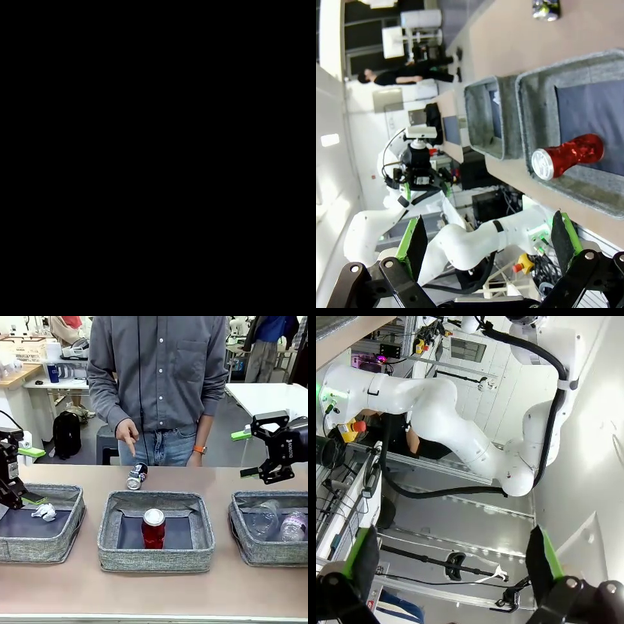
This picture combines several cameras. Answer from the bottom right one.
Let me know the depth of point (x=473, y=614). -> It's 2543 mm away.
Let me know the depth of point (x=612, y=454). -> It's 2438 mm away.
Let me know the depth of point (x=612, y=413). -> It's 2535 mm away.
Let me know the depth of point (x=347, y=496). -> It's 917 mm away.
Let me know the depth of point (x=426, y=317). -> It's 1619 mm away.
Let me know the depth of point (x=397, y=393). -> It's 727 mm away.
